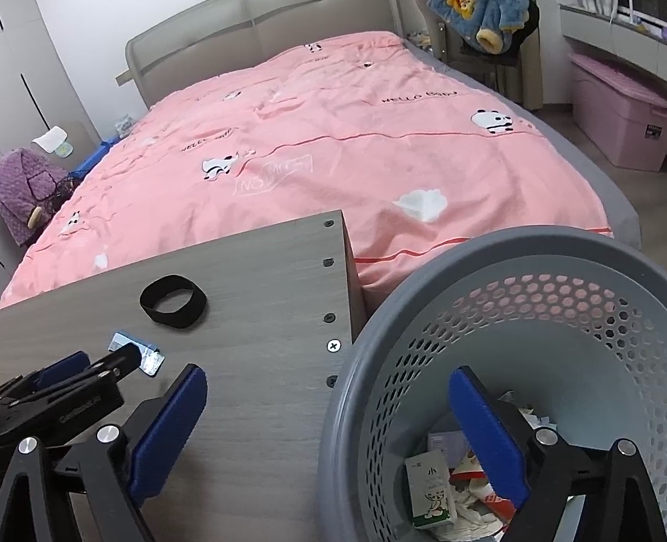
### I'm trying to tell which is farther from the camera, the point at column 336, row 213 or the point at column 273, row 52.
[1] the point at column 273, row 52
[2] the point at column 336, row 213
[1] the point at column 273, row 52

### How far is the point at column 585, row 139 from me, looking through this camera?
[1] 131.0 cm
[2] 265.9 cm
[1] 131.0 cm

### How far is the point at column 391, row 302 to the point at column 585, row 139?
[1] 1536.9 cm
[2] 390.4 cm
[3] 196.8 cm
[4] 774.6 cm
[3] 196.8 cm

